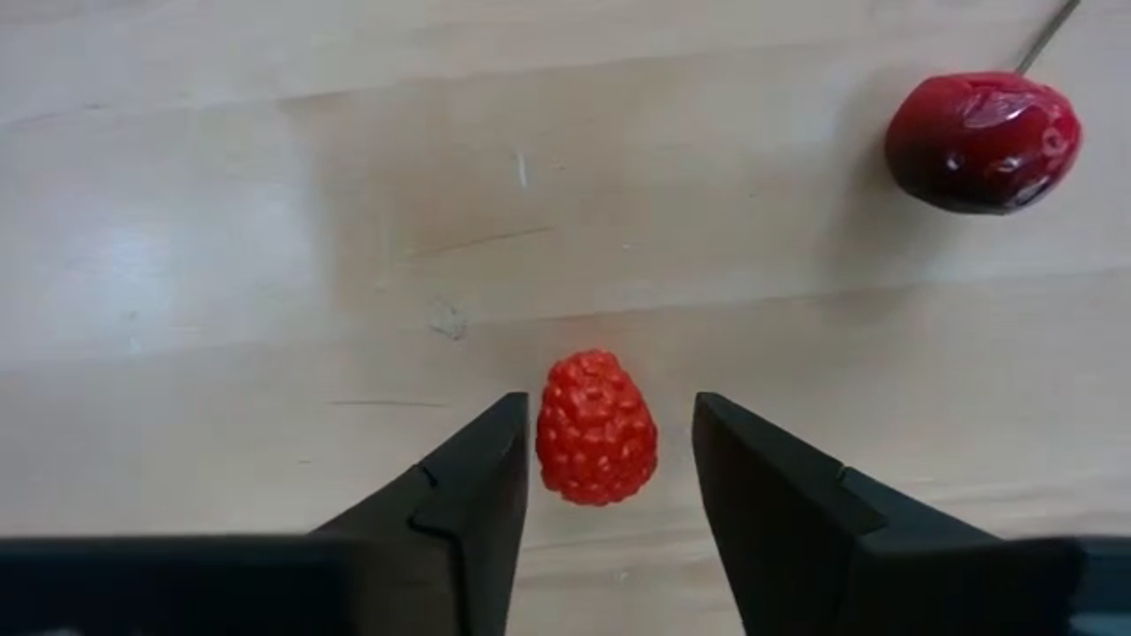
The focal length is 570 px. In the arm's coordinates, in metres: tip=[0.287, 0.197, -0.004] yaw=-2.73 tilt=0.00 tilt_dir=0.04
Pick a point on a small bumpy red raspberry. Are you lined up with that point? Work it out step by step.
Small bumpy red raspberry: at (594, 444)
Spot straight below the gripper: (621, 423)
Offset right in the image ≈ -0.005 m
Offset up in the image ≈ 0.002 m
Image right, in the arm's axes = (cos(yaw), sin(yaw)) = (cos(-2.73), sin(-2.73)) = (-0.916, -0.400)
Image up, in the arm's axes = (-sin(yaw), cos(yaw)) = (0.400, -0.916)
Move = offset right × image right + offset up × image up = -0.005 × (-0.916, -0.400) + 0.002 × (0.400, -0.916) = (0.005, 0.000) m
Goal = tip + move = (0.287, 0.197) + (0.005, 0.000) = (0.292, 0.197) m
Distance to move = √(0.005² + 0.000²) = 0.005 m
Lined up (within 0.02 m)? 0.005 < 0.02, so yes
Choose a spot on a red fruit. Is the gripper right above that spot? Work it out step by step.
Red fruit: at (983, 133)
Spot straight below the gripper: (621, 423)
Offset right in the image ≈ 0.051 m
Offset up in the image ≈ 0.053 m
Image right, in the arm's axes = (cos(yaw), sin(yaw)) = (cos(-2.73), sin(-2.73)) = (-0.916, -0.400)
Image up, in the arm's axes = (-sin(yaw), cos(yaw)) = (0.400, -0.916)
Move = offset right × image right + offset up × image up = 0.051 × (-0.916, -0.400) + 0.053 × (0.400, -0.916) = (-0.026, -0.069) m
Goal = tip + move = (0.287, 0.197) + (-0.026, -0.069) = (0.261, 0.128) m
Distance to move = √((-0.026)² + (-0.069)²) = 0.074 m
Lined up (within 0.02 m)? 0.074 ≥ 0.02, so no
